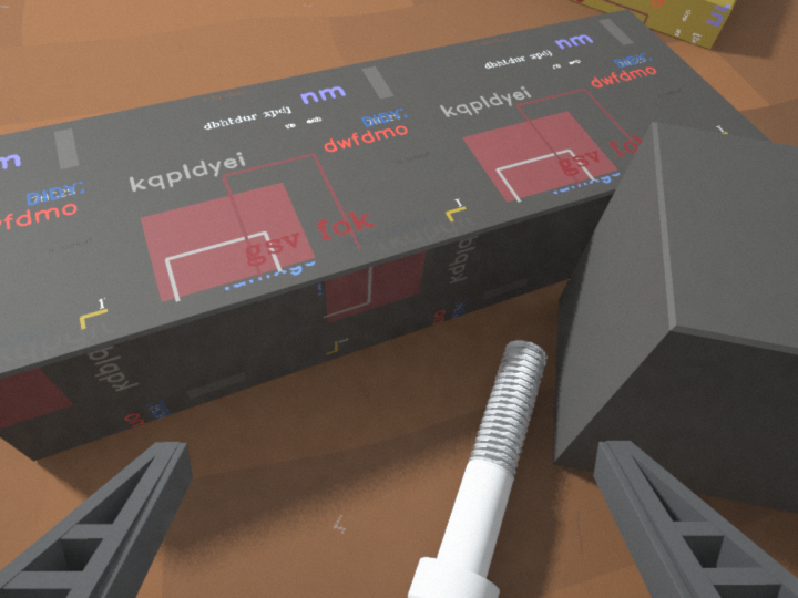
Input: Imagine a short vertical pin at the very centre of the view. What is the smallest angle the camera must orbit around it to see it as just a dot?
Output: about 34 degrees
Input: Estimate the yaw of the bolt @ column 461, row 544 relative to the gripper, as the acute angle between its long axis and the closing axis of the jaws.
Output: about 68 degrees
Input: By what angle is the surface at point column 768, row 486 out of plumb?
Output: about 0 degrees
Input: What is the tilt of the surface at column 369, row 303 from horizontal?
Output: about 90 degrees
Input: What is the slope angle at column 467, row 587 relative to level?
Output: about 9 degrees
